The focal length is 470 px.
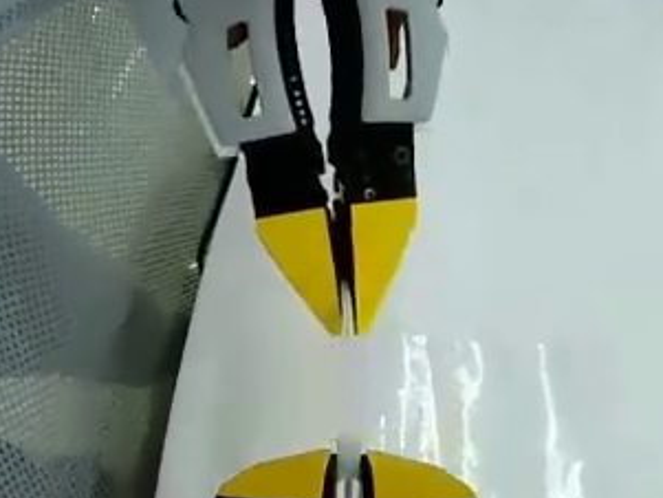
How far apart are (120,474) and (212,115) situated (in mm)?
165

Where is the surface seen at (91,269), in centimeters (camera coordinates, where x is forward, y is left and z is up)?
(20.6, 11.7, -1.1)

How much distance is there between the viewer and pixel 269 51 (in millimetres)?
126

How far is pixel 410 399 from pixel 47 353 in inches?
6.83

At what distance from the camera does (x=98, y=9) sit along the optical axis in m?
0.20

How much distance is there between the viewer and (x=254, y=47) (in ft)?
0.41

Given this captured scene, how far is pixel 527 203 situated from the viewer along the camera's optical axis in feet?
1.04

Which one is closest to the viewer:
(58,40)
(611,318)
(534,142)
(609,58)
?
(58,40)

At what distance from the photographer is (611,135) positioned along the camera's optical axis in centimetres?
40.4

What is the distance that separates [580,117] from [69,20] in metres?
0.45

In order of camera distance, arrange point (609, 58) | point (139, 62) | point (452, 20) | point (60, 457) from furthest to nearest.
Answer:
1. point (609, 58)
2. point (452, 20)
3. point (139, 62)
4. point (60, 457)

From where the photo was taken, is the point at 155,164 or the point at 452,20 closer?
the point at 155,164

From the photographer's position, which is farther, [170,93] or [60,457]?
[170,93]

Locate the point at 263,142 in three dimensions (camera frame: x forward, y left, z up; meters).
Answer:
(0.135, 0.020, 0.032)

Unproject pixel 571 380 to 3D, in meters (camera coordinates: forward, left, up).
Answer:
(0.240, -0.140, -0.079)

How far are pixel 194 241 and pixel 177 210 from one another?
0.02 metres

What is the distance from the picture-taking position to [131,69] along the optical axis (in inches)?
9.17

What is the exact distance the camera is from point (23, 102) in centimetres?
17.3

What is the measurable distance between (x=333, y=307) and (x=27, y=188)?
149 mm

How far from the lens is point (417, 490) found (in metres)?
0.09

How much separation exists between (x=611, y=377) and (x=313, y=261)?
0.719 ft

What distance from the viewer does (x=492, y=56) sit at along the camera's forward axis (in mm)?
442

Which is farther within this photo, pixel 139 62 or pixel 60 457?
pixel 139 62
